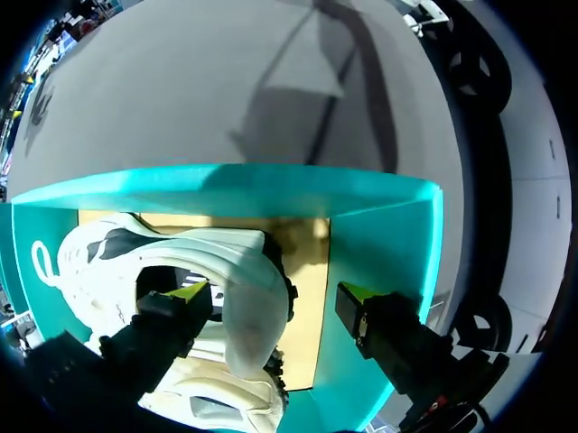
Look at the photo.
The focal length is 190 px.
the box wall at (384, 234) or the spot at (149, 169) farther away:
the box wall at (384, 234)
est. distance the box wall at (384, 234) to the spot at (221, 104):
8.3in
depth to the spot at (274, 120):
7.6in
